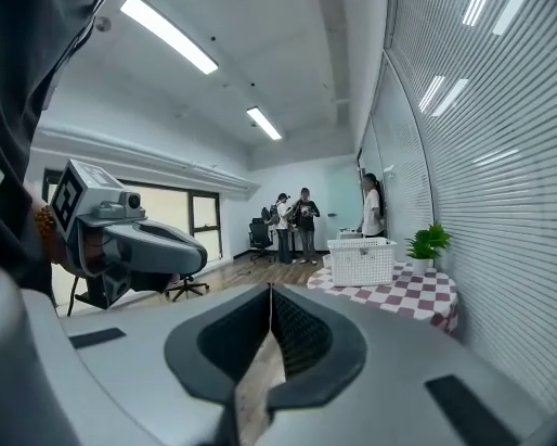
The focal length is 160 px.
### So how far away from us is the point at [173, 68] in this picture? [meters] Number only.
1.59

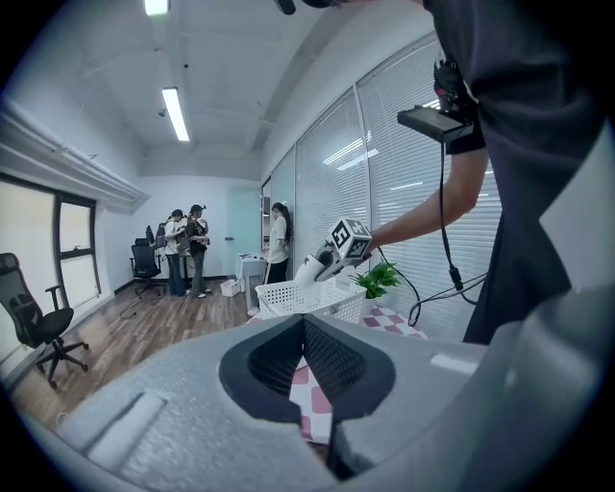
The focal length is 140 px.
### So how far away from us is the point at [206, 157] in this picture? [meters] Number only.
2.92

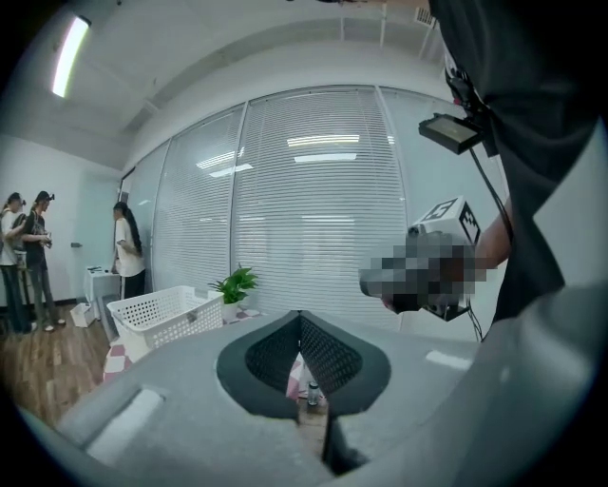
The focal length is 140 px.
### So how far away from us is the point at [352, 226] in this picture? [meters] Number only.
0.77

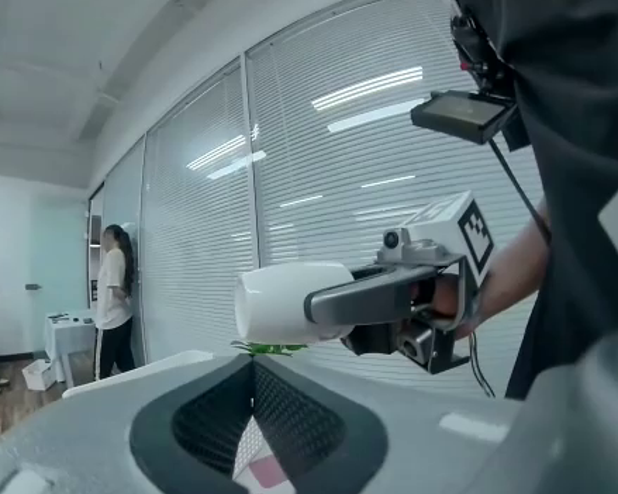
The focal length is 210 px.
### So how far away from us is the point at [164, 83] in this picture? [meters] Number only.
1.34

